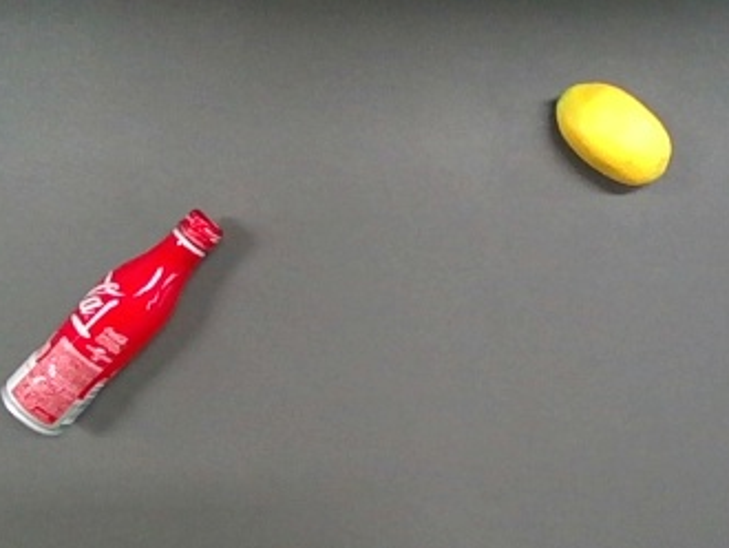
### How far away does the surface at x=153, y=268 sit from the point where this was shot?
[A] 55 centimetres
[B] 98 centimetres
A

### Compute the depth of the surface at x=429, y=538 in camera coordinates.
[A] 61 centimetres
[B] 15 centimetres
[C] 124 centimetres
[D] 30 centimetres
A

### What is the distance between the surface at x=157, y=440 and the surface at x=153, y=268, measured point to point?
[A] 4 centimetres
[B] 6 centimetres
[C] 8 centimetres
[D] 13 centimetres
D

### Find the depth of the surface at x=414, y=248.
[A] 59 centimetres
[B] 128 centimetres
A

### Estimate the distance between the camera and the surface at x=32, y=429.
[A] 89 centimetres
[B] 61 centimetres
B

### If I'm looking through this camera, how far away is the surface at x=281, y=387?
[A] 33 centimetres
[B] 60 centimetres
B

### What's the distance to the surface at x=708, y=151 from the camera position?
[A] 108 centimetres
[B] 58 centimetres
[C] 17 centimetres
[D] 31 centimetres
B

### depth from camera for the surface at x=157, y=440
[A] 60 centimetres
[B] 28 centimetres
A

